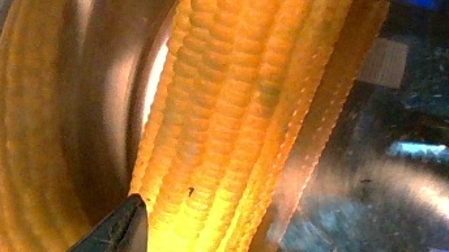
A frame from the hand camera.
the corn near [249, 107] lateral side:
Left
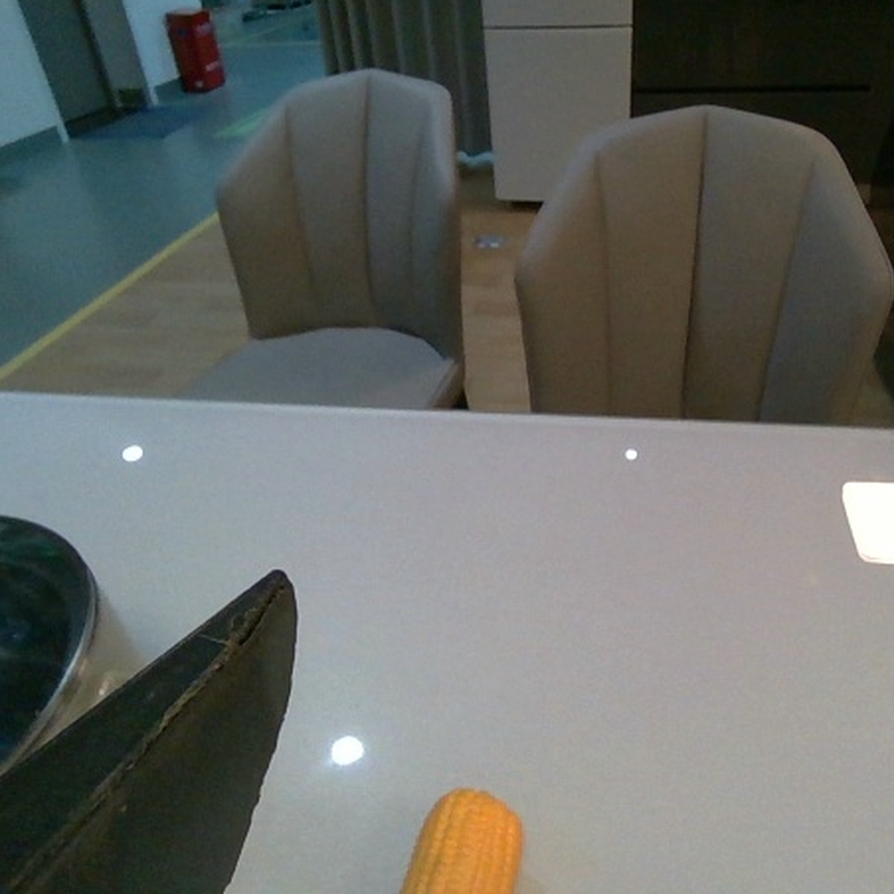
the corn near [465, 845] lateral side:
Left
